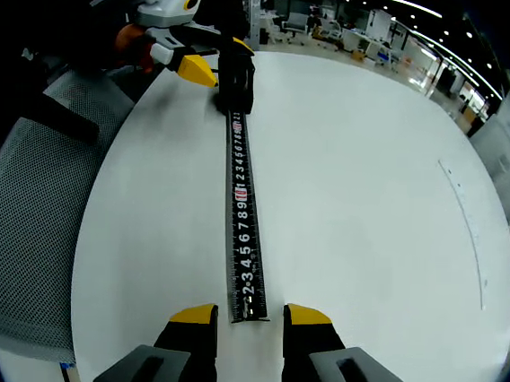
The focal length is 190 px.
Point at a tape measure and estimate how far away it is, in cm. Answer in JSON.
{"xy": [247, 299], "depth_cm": 12.4}
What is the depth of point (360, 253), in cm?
15.1
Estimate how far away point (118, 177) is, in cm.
18.9
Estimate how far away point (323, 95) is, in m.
0.268
